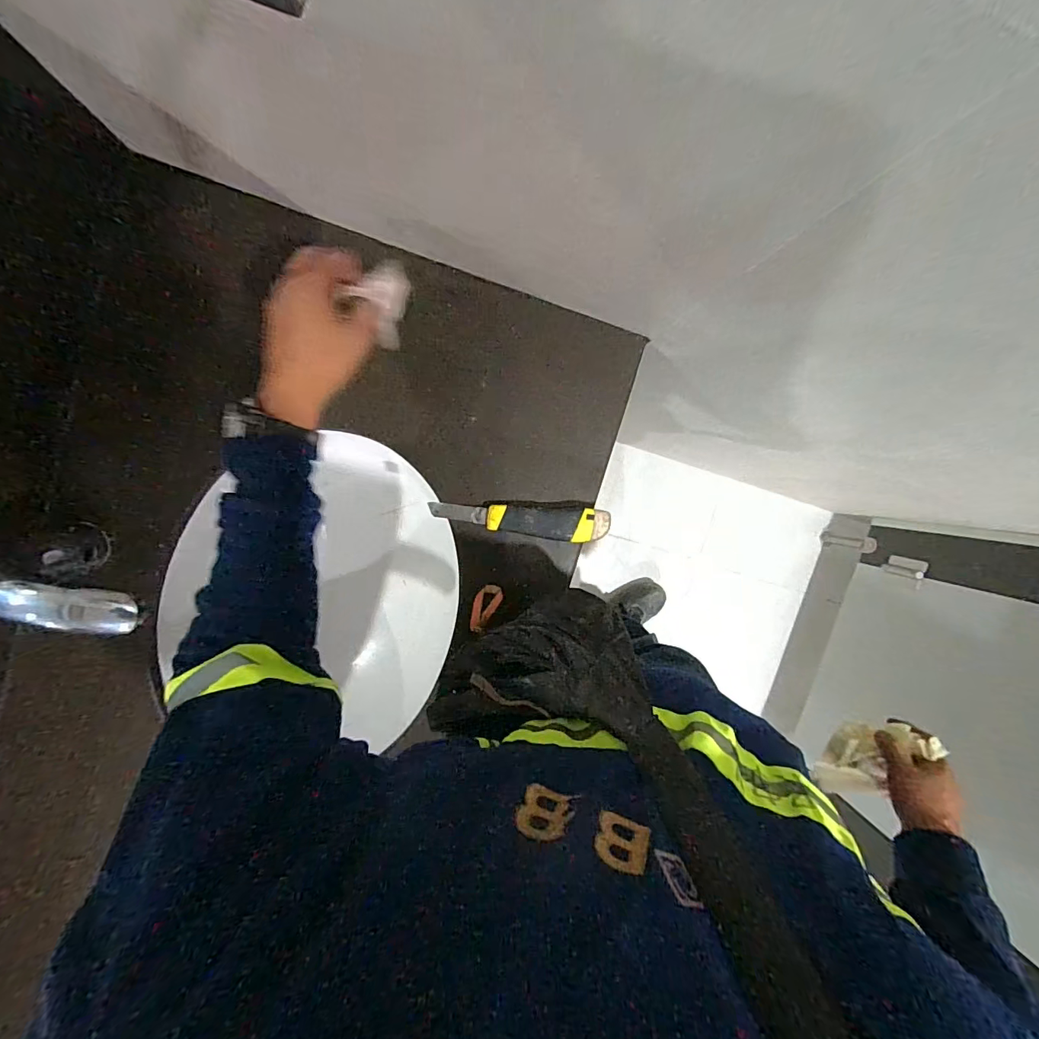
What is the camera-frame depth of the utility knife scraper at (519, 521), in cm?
54.8
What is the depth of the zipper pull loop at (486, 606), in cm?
55.3
